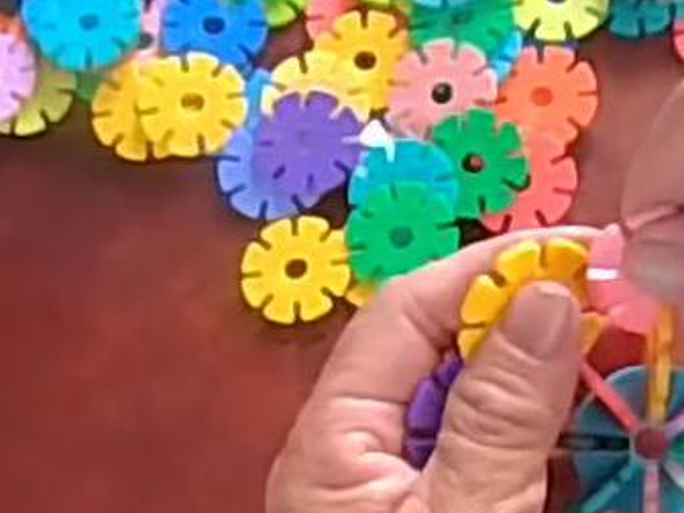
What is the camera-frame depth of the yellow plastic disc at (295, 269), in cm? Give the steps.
Edge pixels: (238, 269), (352, 270)
Actual span parallel to the image plane ≈ 3.2 cm
Apparent span = √((352 - 238)² + (270 - 269)²) = 114 px
Focal length ≈ 1360 px
Depth = focal length × actual span / apparent span = 1360 × 3.2 / 114 = 38.2 cm
